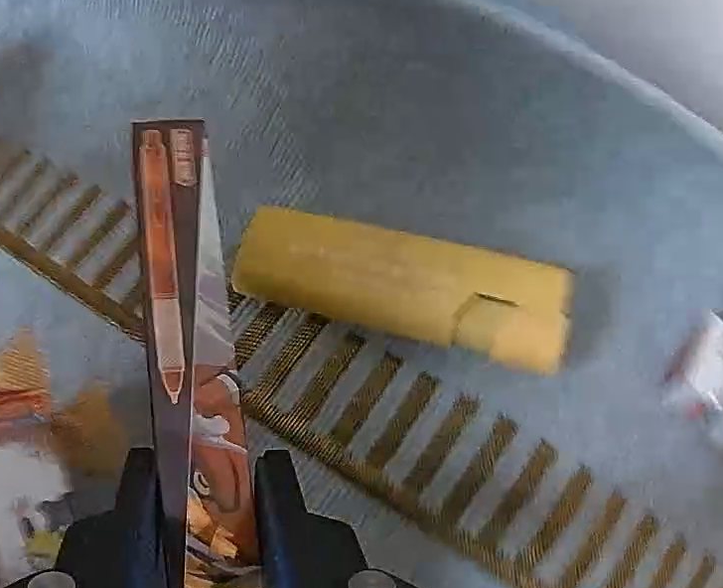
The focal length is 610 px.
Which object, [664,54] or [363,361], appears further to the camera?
[664,54]

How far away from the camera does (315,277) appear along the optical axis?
13.0cm

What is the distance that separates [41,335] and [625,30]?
0.20 metres

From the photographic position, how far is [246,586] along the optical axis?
0.328 feet

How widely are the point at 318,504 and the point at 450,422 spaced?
0.03 metres

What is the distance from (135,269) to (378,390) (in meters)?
0.07

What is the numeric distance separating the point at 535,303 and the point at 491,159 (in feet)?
0.12

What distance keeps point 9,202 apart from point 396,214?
0.10 m

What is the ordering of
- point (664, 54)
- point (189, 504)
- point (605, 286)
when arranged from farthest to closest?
1. point (664, 54)
2. point (605, 286)
3. point (189, 504)

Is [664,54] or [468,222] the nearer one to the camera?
[468,222]

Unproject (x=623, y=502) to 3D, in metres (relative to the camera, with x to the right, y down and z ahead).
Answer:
(0.056, 0.041, 0.113)

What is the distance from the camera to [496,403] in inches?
4.81

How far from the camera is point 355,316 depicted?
128 millimetres

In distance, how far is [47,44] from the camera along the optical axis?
16.2 centimetres

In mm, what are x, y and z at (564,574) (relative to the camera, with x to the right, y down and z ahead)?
(44, 54, 110)

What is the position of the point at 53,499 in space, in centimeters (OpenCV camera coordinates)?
(-6.5, 4.6, 11.6)

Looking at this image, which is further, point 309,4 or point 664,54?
point 664,54

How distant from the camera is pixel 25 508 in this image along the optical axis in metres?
0.11

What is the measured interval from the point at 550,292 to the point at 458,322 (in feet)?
0.06

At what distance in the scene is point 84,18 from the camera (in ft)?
0.51

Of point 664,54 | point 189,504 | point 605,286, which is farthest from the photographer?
point 664,54

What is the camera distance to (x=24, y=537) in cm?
11.1

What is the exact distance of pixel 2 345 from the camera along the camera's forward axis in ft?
0.43
